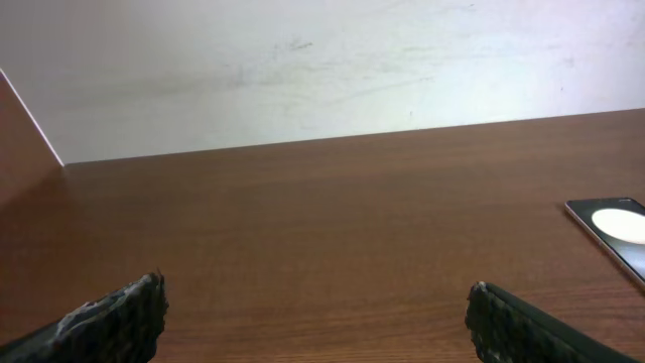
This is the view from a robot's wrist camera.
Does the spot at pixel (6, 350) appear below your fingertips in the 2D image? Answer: Yes.
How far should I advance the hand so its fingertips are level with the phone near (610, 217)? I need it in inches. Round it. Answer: 9 in in the pointing direction.
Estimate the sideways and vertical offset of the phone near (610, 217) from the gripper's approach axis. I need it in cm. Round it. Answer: In the gripper's frame, pointing the fingers straight at the phone near (610, 217) calls for a shift of 31 cm right and 11 cm down.
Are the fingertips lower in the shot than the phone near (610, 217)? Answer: Yes.
